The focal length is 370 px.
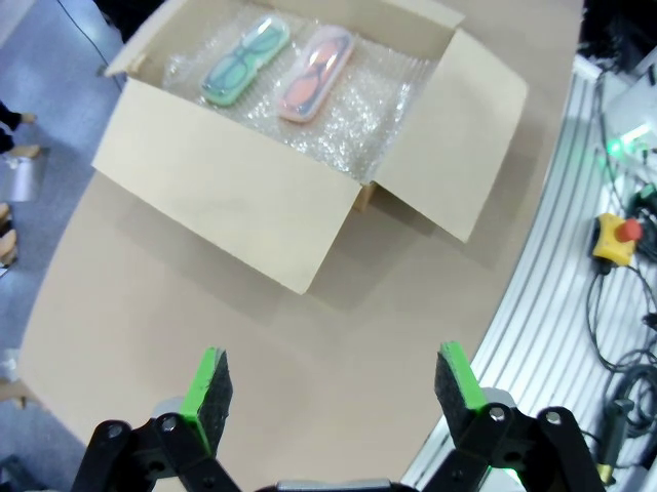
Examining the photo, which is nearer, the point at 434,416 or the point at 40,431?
the point at 434,416

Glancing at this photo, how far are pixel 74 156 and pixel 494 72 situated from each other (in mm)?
1878

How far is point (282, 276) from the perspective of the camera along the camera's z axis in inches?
15.08

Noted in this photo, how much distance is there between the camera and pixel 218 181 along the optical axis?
386 mm

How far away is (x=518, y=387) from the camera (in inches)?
21.50

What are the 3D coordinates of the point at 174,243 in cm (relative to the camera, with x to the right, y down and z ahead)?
(-20.3, -1.1, 46.4)

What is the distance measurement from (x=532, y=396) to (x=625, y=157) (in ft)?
1.772

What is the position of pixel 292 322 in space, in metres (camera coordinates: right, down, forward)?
(-0.043, 0.085, 0.442)

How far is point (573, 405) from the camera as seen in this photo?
53.3cm

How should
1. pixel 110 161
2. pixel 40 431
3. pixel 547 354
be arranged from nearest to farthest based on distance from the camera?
1. pixel 110 161
2. pixel 547 354
3. pixel 40 431

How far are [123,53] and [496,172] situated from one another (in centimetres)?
54.4

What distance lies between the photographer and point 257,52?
1.537 ft

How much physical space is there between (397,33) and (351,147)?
18.5cm

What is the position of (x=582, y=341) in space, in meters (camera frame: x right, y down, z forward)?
(0.464, 0.165, 0.555)

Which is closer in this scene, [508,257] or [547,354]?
[508,257]

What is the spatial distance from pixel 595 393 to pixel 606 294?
7.42 inches

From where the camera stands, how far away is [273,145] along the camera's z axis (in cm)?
37.3

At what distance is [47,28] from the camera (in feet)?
5.692

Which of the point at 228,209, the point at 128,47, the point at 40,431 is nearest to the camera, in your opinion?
the point at 228,209

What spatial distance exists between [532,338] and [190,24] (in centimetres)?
74.8

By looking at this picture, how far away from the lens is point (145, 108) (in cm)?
39.8

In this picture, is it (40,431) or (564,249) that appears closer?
(564,249)

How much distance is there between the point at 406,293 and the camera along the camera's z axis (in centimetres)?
44.3
